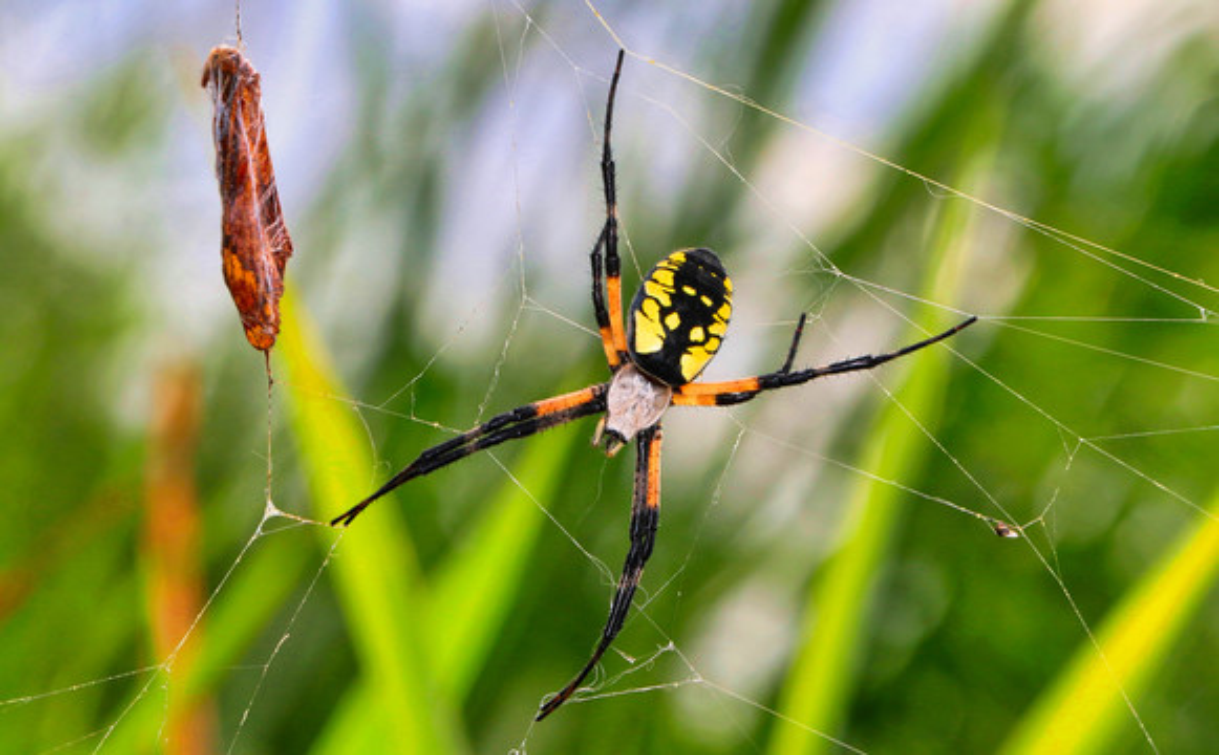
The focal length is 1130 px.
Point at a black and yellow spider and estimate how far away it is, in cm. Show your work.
Position in the image: (634, 384)
Edge pixels: (540, 718), (716, 259)
Size in the image = √((716 − 540)² + (718 − 259)²) = 492 px
Physical size ≈ 5.2 cm
Distance = focal length × physical size ÷ size in the image = 1130 × 5.2 ÷ 492 = 11.9 cm
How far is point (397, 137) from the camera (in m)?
0.123
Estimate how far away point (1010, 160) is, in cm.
11.4
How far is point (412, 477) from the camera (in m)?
0.114
